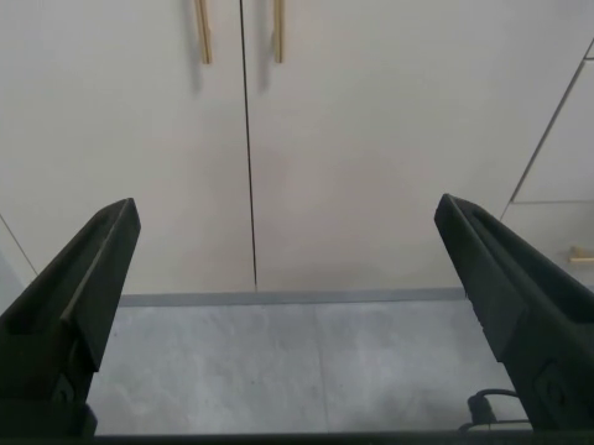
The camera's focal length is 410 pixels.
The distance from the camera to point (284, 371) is 0.80 metres.
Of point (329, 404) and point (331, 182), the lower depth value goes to point (331, 182).
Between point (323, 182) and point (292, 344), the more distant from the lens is point (292, 344).
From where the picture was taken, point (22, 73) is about 0.47 metres away.
